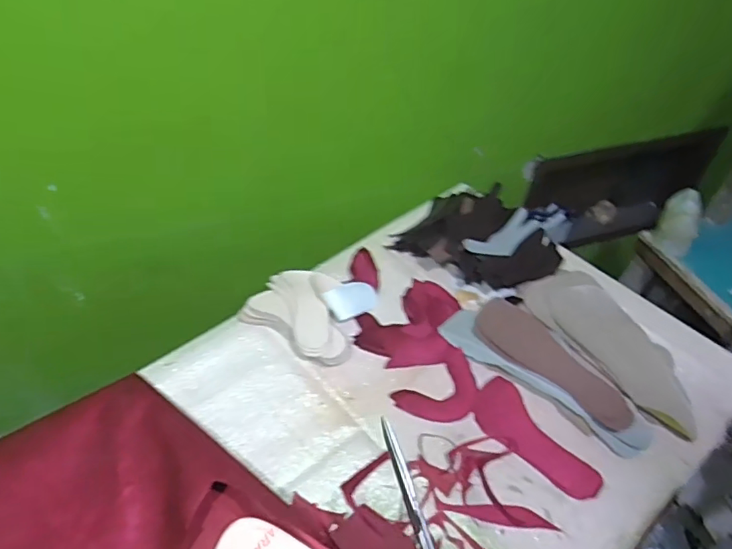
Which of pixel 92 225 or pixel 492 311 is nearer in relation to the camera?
pixel 492 311

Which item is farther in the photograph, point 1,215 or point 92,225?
point 92,225

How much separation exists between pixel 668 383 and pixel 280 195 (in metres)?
1.334

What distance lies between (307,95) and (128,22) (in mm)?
557

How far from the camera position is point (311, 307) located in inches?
32.48

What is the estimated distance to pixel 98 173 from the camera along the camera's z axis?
5.125ft

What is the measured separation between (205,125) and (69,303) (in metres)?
0.681

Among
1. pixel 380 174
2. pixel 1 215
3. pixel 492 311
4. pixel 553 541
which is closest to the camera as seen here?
pixel 553 541

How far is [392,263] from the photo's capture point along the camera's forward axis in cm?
91.9

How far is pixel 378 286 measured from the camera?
89.2 centimetres

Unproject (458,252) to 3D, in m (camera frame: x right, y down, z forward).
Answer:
(0.154, -0.036, 0.872)

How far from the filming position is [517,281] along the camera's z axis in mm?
857

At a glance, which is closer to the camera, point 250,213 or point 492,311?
point 492,311

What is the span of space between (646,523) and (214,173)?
1.525 meters

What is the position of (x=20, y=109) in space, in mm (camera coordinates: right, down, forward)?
(-940, -450, 1426)

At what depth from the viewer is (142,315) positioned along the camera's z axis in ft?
5.551

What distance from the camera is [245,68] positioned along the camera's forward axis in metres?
1.641

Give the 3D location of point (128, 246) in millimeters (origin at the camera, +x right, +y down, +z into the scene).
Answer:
(-741, -88, 1640)

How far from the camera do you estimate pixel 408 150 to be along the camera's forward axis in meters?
1.741

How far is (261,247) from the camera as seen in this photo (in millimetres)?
1833

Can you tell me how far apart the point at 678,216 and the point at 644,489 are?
0.682m

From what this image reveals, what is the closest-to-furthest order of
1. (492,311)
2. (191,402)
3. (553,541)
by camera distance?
1. (553,541)
2. (191,402)
3. (492,311)

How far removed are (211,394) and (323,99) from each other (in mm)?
1229
